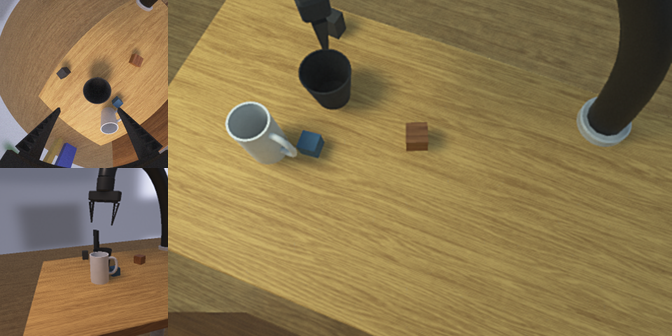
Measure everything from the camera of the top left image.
The left/right displacement of the cube located at 136,60 relative to the tool tip is 0.164m right.
The planar move that aligns the end effector with the mug located at 108,118 is 0.068m right and 0.113m down.
Measured at the fingertips, my distance to the block located at 117,102 is 0.197m.
The approach-axis offset between the TCP and the cube located at 136,60 is 0.133m.
Measured from the camera, the mug located at 108,118 is 0.251m away.
